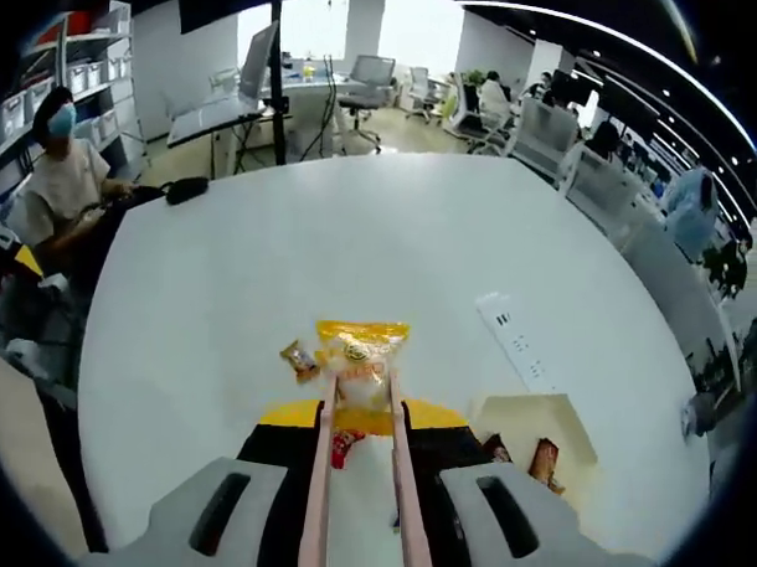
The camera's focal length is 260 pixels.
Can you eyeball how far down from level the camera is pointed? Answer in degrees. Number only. 50
